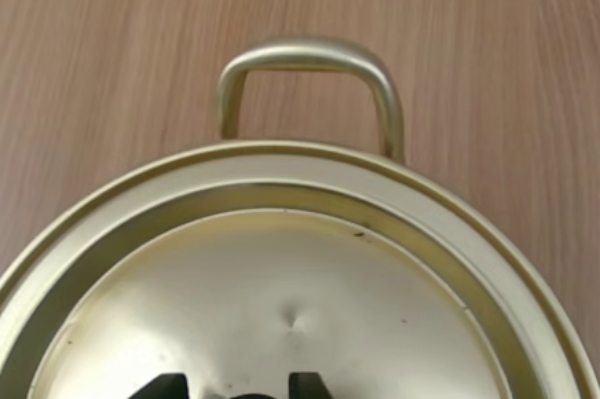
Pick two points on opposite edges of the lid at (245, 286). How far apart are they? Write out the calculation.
True span ≈ 14.6 cm
Endpoints: (21, 255), (574, 332)
Apparent span = √((574 − 21)² + (332 − 255)²) = 558 px
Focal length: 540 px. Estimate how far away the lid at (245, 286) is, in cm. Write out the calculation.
Distance from the camera = focal length × true span / apparent span = 540 × 14.6 / 558 = 14.1 cm
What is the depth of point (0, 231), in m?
0.234
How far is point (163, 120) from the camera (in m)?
0.238
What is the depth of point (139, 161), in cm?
23.5
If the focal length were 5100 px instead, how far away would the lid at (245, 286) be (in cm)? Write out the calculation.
Distance from the camera = focal length × true span / apparent span = 5100 × 14.6 / 558 = 133.4 cm
